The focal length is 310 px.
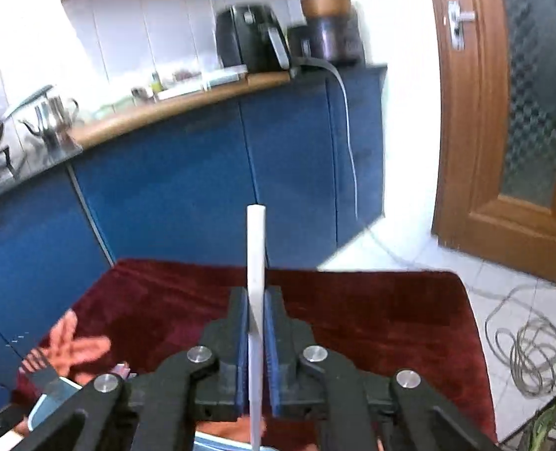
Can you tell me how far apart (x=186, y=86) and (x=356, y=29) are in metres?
0.768

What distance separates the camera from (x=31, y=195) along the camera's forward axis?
0.484 m

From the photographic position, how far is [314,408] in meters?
0.064

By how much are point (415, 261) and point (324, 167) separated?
594 mm

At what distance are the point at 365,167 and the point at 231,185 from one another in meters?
0.700

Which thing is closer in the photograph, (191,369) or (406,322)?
(191,369)

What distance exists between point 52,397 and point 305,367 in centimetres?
23.5

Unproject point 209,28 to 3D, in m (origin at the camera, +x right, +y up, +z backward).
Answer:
(-0.280, 0.849, -1.089)

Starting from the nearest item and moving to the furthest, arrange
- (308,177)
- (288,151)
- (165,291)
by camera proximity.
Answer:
(165,291) → (288,151) → (308,177)

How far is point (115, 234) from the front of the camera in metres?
0.654

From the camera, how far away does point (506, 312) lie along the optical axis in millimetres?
892

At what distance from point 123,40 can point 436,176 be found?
1420 millimetres

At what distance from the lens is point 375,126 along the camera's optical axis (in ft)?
4.109

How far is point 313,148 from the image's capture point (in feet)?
3.365

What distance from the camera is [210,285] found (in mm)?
418

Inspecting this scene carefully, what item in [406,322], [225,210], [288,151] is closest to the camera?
[406,322]

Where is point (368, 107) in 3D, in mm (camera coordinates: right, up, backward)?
(390, 492, -1179)

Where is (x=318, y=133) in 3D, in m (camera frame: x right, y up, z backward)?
(0.144, 0.320, -1.020)

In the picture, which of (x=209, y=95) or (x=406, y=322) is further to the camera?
(x=209, y=95)

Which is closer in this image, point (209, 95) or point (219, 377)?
point (219, 377)

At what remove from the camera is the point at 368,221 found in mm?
1467

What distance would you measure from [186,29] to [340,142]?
786 mm

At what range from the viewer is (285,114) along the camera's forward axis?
890 millimetres
